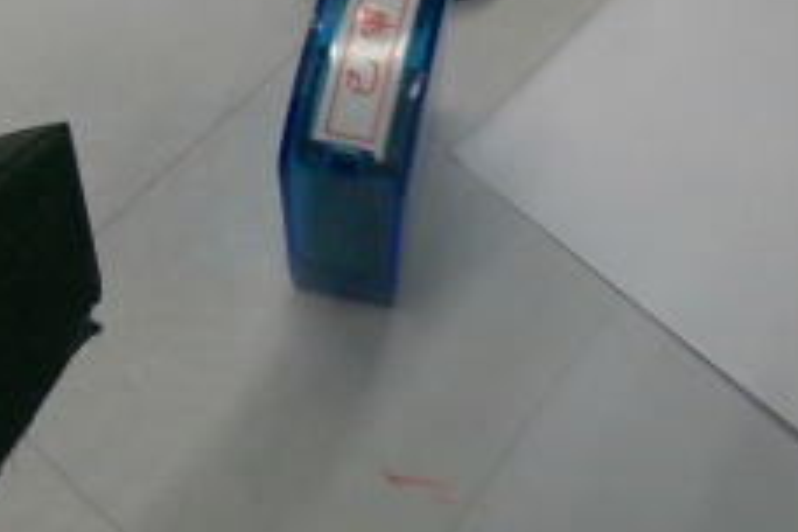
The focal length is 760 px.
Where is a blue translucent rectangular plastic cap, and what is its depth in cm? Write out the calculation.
Position in the image: (348, 155)
Endpoints: (293, 99), (416, 122)
Apparent span = sqrt((416 - 293)^2 + (122 - 99)^2) = 125 px
True span: about 1.8 cm
Distance from the camera = focal length * true span / apparent span = 760 * 1.8 / 125 = 10.9 cm
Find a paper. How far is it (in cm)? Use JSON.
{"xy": [677, 148], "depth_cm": 17.5}
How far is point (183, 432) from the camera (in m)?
0.141
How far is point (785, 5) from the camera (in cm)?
19.5
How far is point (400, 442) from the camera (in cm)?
14.4
